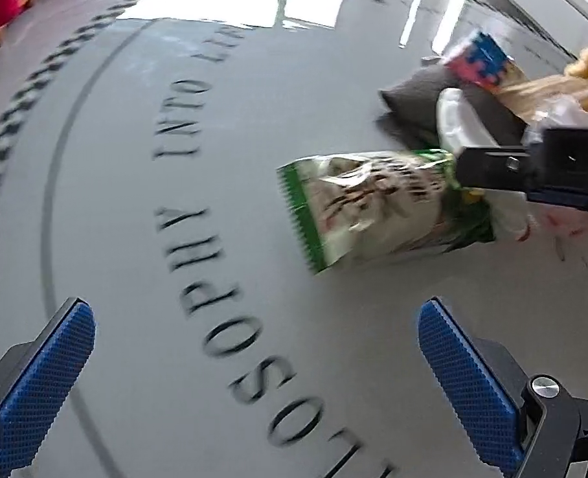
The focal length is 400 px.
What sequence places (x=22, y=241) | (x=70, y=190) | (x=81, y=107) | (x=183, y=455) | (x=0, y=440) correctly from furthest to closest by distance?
(x=81, y=107)
(x=70, y=190)
(x=22, y=241)
(x=183, y=455)
(x=0, y=440)

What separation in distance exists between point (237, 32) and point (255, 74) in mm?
66

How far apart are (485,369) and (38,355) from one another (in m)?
0.100

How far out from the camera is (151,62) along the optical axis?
255 millimetres

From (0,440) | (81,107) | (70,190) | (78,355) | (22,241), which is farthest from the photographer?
(81,107)

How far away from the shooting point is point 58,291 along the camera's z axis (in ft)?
0.499

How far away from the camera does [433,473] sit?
13.9 cm

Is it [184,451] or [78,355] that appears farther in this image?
[184,451]

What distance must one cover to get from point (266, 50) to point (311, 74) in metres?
0.043

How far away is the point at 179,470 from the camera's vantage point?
0.410 ft

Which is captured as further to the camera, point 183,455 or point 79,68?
point 79,68

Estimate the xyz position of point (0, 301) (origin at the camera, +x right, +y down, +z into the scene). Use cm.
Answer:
(-12.9, 3.1, 14.2)

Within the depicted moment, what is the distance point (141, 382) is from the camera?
0.462 feet

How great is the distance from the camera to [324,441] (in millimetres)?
142

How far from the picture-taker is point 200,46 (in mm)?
278

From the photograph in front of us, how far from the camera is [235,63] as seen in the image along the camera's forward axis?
0.270 meters

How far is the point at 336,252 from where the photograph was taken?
0.509 ft

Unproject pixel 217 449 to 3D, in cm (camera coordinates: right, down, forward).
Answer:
(-2.7, 7.9, 13.3)

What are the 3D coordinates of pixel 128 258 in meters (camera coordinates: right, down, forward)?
(-0.074, 0.010, 0.170)

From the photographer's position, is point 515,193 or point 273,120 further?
point 273,120

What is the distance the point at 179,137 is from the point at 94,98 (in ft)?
0.235

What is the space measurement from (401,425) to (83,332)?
0.127 meters

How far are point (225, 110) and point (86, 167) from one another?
9.3 centimetres
